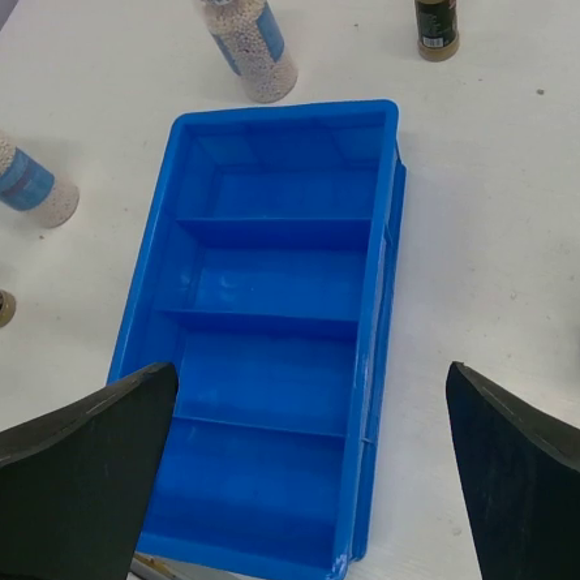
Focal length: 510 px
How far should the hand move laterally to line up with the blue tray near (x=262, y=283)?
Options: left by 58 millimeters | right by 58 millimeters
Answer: left by 58 millimeters
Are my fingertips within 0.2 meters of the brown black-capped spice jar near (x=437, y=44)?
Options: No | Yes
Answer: No
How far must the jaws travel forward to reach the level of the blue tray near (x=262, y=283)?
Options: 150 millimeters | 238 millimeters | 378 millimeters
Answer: 238 millimeters
